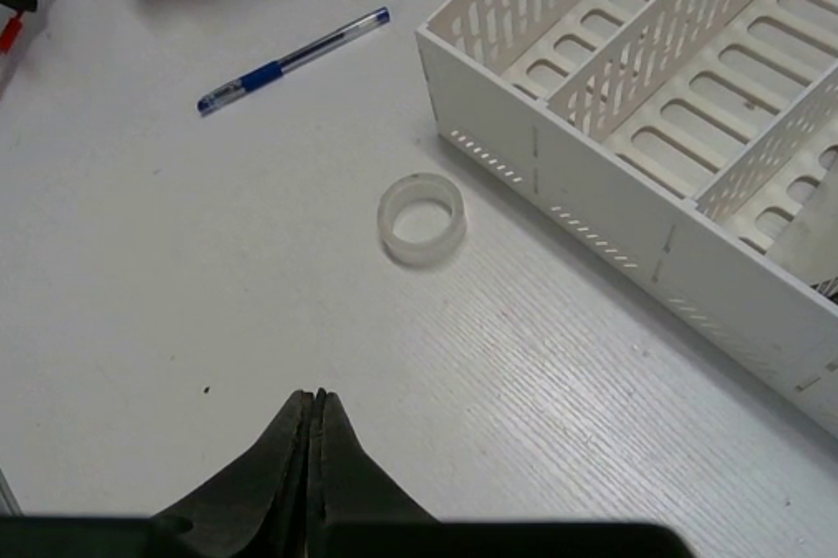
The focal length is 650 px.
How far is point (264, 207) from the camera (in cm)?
43.0
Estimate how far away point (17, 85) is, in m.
0.54
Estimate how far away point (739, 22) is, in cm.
37.2
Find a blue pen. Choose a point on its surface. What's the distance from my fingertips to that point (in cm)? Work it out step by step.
Where the fingertips would meet: at (315, 408), depth ~ 14.9 cm
Blue pen: at (293, 60), depth ~ 46.1 cm
Forward = object depth - fingertip depth = 46.1 - 14.9 = 31.2 cm
Right of the fingertips ~ -2.9 cm
Down from the fingertips ~ -21.3 cm
Straight-line distance = sqrt(forward**2 + right**2 + down**2) = sqrt(31.2**2 + (-2.9)**2 + (-21.3)**2) = 37.9 cm
